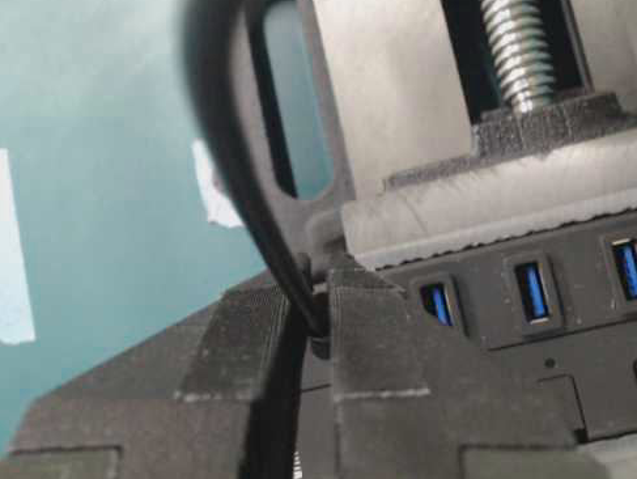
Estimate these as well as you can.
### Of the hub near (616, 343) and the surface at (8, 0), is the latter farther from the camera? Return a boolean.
true

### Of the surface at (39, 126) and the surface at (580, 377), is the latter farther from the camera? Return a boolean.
false

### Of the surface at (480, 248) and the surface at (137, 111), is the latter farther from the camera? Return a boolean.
true

